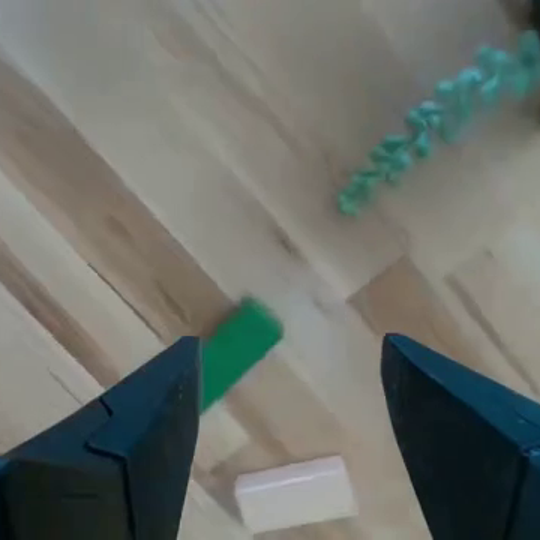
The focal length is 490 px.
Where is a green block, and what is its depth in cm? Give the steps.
Pixel: (246, 336)
Opposite edges: (212, 336), (247, 371)
Span in pixels = √((247 − 212)² + (371 − 336)²) = 49 px
Real span ≈ 2.6 cm
Distance = focal length × real span ÷ span in pixels = 490 × 2.6 ÷ 49 = 26.0 cm
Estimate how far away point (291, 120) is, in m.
0.229
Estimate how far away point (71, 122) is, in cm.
23.5
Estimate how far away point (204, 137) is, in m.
0.233
